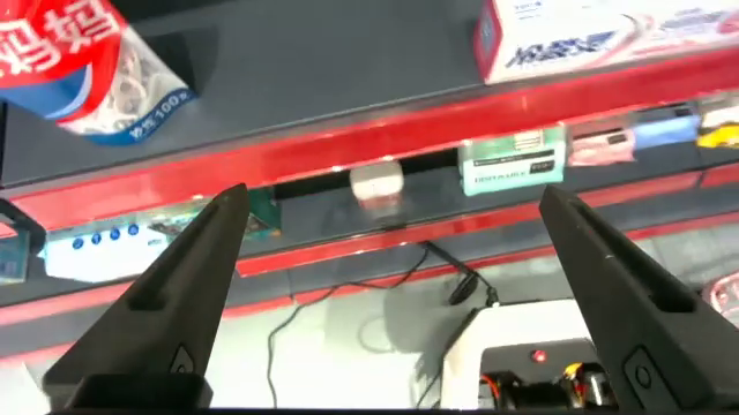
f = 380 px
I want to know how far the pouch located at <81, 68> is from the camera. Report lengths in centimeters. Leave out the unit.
22.6
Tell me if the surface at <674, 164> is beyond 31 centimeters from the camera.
Yes.
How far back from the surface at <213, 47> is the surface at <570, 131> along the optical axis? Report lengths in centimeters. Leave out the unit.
35.3
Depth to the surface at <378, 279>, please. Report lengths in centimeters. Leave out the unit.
110.0
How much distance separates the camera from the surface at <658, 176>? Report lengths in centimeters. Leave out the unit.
64.0
